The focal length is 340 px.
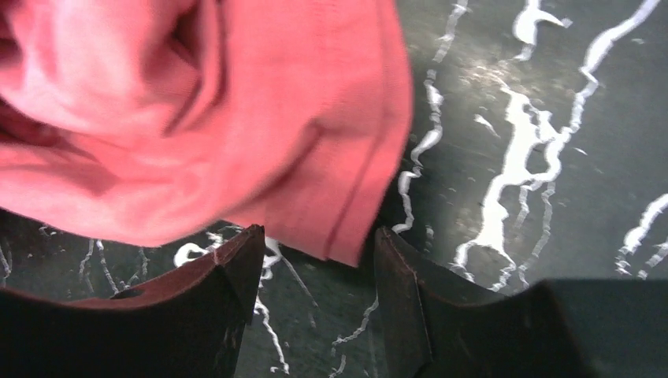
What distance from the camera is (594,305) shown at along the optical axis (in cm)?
3.2

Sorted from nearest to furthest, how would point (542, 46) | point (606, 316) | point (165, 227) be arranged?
point (606, 316) → point (542, 46) → point (165, 227)

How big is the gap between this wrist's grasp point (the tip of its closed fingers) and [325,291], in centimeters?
3.8

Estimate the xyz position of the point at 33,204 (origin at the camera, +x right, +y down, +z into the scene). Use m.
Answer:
(-0.120, 0.005, 0.135)

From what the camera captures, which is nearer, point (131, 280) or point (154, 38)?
point (154, 38)

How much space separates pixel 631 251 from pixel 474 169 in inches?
2.70

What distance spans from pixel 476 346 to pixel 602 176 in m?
0.12

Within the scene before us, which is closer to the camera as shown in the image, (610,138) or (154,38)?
(154,38)

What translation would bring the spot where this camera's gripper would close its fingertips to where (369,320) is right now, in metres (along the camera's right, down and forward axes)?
(0.025, 0.046, 0.020)

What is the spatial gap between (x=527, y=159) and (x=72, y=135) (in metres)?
0.20

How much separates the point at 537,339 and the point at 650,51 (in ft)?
0.43

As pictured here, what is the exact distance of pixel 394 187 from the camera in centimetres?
14.7

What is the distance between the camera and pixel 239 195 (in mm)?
136

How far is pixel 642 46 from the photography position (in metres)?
0.11

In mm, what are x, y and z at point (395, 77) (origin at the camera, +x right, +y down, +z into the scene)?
(22, -41, 122)

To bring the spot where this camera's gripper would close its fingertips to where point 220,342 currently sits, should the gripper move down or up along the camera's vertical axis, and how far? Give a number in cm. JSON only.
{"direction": "down", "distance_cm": 2.0}

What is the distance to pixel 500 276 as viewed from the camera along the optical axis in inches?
5.80

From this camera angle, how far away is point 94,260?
20.0 centimetres

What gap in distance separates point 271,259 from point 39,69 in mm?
115

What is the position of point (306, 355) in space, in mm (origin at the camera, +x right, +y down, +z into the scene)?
(-16, 88, 184)

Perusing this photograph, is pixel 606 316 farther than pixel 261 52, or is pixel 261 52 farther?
pixel 261 52

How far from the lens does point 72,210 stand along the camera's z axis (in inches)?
5.35

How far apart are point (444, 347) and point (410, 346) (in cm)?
1.9

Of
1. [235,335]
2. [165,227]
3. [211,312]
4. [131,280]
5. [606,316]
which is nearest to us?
[606,316]

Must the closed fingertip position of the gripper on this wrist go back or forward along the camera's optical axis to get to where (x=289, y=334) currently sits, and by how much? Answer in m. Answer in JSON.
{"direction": "forward", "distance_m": 0.033}

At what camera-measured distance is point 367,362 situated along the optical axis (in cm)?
17.6

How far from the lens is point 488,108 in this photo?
12.9 cm
